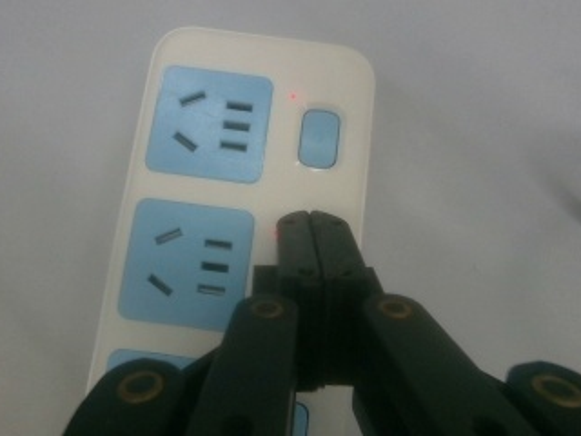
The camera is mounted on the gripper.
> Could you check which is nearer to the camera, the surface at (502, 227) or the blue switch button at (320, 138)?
the blue switch button at (320, 138)
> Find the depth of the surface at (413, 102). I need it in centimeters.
roughly 15.6 centimeters
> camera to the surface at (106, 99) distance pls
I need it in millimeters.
roughly 148 millimeters
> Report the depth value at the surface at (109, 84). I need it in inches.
roughly 5.9 inches
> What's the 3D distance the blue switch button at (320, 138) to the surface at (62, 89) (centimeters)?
roughly 10.4 centimeters
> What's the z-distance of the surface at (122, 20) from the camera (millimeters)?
roughly 154 millimeters
